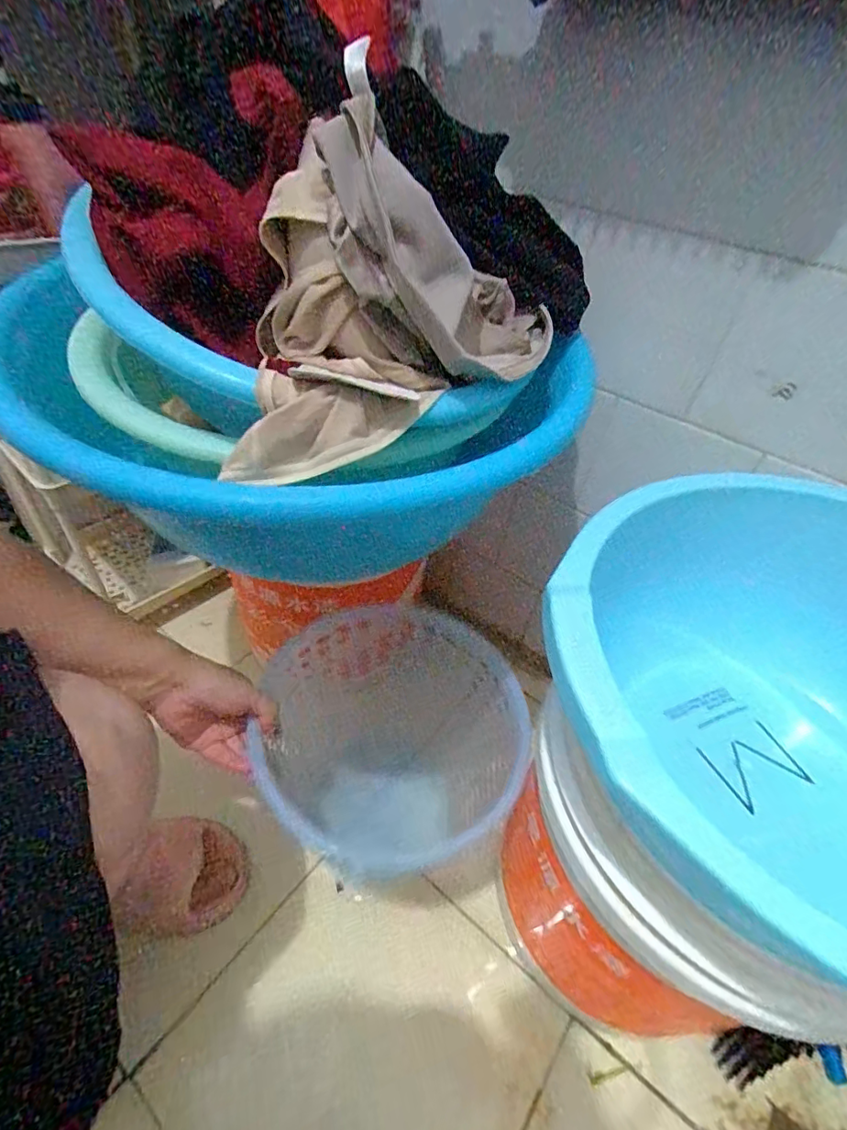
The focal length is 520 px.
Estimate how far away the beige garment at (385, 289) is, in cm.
32.0
